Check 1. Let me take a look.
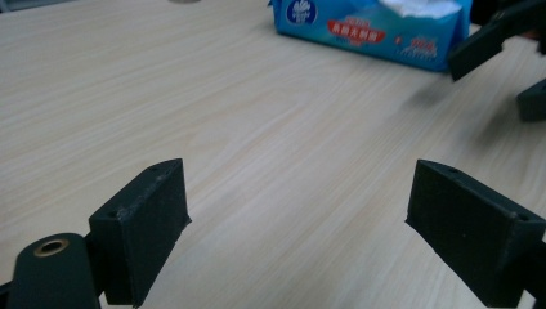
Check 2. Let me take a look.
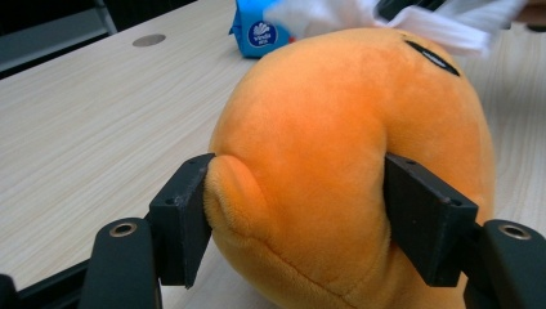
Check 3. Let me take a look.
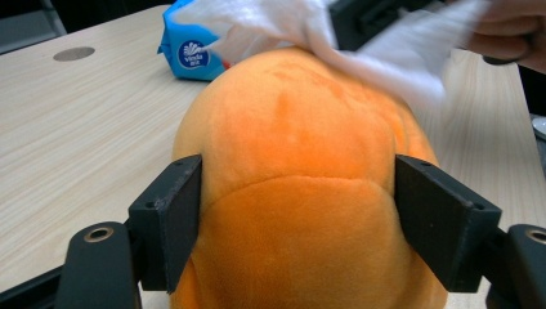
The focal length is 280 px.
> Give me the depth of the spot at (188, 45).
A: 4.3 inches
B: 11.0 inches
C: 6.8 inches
B: 11.0 inches
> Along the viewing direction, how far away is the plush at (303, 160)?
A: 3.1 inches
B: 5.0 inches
A: 3.1 inches
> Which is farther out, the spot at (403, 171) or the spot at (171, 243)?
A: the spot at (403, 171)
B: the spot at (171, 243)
A: the spot at (403, 171)
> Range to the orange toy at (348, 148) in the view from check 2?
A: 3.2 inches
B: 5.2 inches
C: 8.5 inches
A: 3.2 inches
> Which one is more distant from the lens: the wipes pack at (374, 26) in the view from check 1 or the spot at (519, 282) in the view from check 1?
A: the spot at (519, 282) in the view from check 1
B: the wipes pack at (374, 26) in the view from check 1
B: the wipes pack at (374, 26) in the view from check 1
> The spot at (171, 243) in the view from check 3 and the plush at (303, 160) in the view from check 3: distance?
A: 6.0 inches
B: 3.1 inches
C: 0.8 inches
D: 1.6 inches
D: 1.6 inches
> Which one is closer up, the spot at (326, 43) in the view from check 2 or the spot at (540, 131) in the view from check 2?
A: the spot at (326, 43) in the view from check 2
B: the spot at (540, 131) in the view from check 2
A: the spot at (326, 43) in the view from check 2
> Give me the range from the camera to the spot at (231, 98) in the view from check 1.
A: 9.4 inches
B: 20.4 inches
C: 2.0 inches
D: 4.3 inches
A: 9.4 inches
